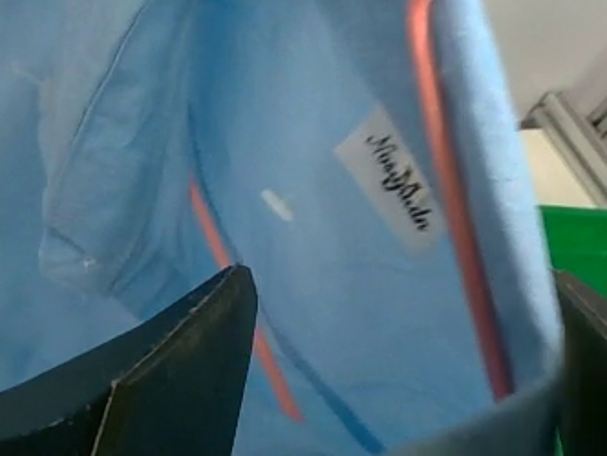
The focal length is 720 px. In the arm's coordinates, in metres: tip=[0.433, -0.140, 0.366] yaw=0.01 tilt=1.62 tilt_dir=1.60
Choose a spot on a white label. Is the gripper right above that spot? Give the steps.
White label: pixel (401, 180)
Spot straight below the gripper: (397, 291)
Offset right in the picture ≈ -0.008 m
Offset up in the picture ≈ 0.012 m
Picture right, in the arm's axes = (cos(yaw), sin(yaw)) = (cos(0.01), sin(0.01)) = (1.000, 0.010)
Picture up, in the arm's axes = (-sin(yaw), cos(yaw)) = (-0.010, 1.000)
Move = offset right * picture right + offset up * picture up = -0.008 * (1.000, 0.010) + 0.012 * (-0.010, 1.000) = (-0.008, 0.012) m
Goal = tip + move = (0.433, -0.140) + (-0.008, 0.012) = (0.425, -0.128) m
Distance to move = sqrt((-0.008)^2 + 0.012^2) = 0.014 m
Lined up (within 0.02 m)? 0.014 < 0.02, so yes
